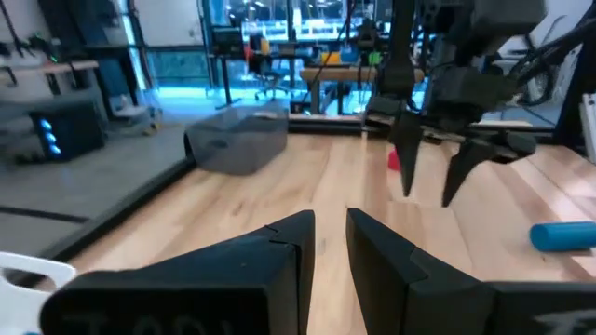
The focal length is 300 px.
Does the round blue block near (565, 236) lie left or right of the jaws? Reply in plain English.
Horizontally, the round blue block near (565, 236) is offset from the gripper to the right.
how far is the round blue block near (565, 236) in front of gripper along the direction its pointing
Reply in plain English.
In the pointing direction, the distance still to close between the jaws and the round blue block near (565, 236) is 19.1 centimeters.
